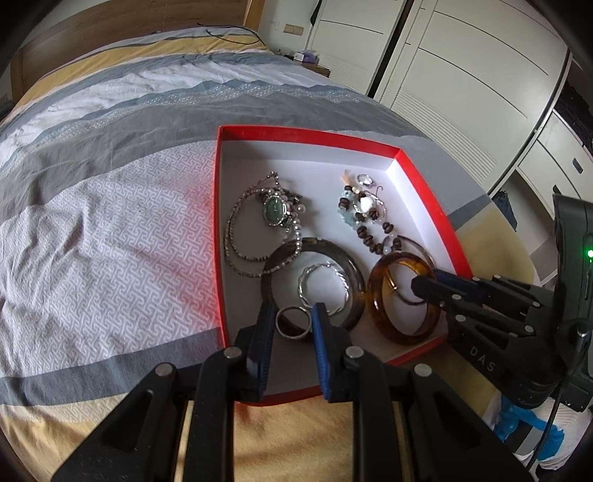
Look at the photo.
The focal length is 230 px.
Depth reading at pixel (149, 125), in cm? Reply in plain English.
22.0 cm, roughly.
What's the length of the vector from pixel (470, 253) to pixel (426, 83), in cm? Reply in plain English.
Looks like 116.8 cm.
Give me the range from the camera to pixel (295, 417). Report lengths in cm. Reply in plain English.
It's about 9.9 cm away.
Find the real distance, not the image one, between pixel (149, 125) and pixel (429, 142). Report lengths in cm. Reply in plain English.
It's about 53.4 cm.
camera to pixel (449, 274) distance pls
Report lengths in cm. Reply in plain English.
About 15.9 cm.
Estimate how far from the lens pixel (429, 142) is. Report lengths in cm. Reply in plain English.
Close to 40.5 cm.
